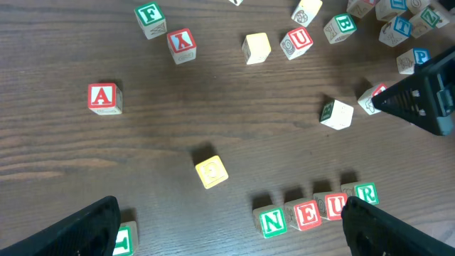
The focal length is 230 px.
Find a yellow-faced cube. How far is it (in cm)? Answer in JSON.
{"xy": [212, 173], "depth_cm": 27.0}
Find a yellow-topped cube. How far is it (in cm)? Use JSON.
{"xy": [257, 48], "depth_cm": 30.9}
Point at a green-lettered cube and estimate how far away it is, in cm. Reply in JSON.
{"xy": [267, 214], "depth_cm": 27.1}
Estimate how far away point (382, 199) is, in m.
0.332
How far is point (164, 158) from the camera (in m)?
0.293
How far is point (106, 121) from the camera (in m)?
0.290
